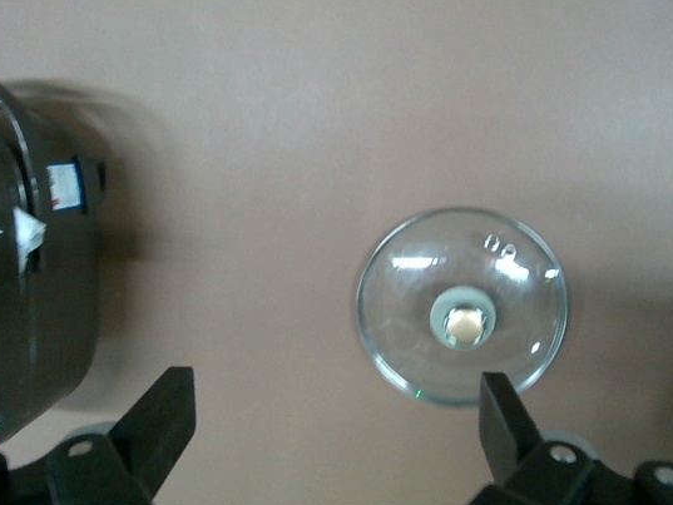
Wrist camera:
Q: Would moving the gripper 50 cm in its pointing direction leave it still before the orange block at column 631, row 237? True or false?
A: I don't see an orange block.
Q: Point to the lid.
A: column 461, row 302
